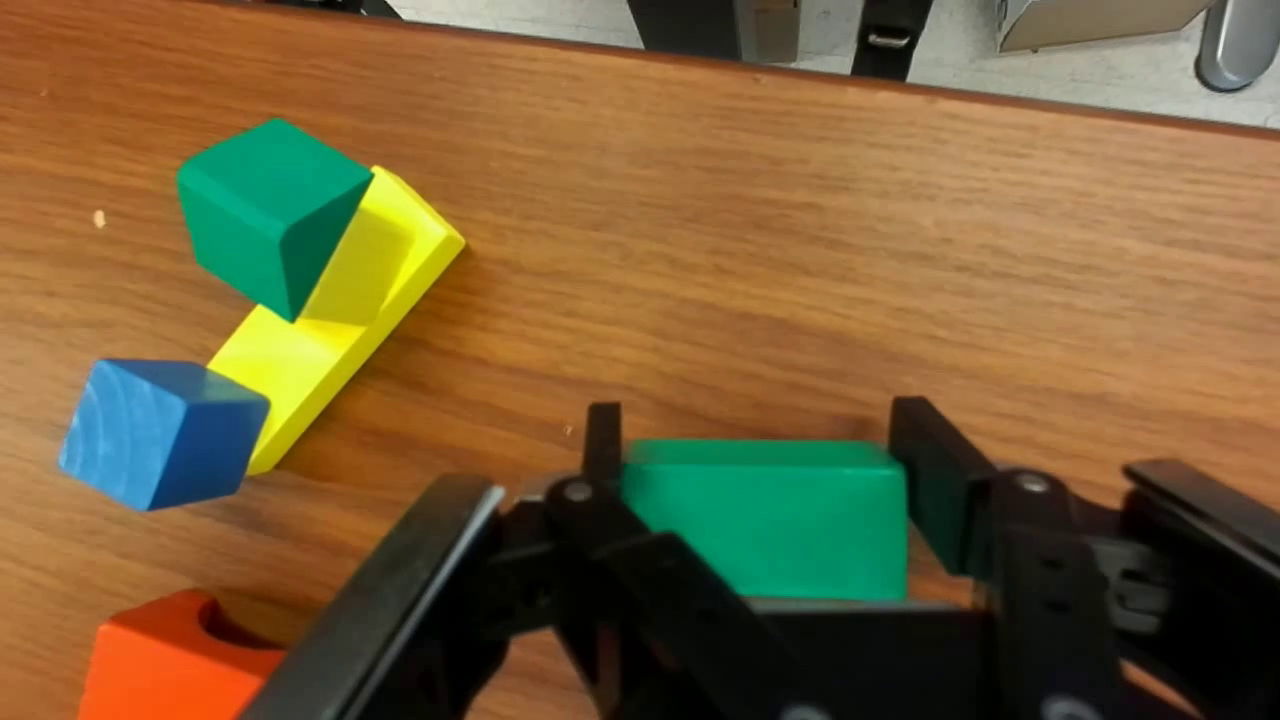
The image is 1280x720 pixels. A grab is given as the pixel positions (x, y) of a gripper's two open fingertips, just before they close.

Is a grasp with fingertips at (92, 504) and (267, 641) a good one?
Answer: No

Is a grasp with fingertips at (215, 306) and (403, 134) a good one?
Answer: Yes

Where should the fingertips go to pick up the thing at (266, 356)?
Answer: [[210, 285], [428, 187]]

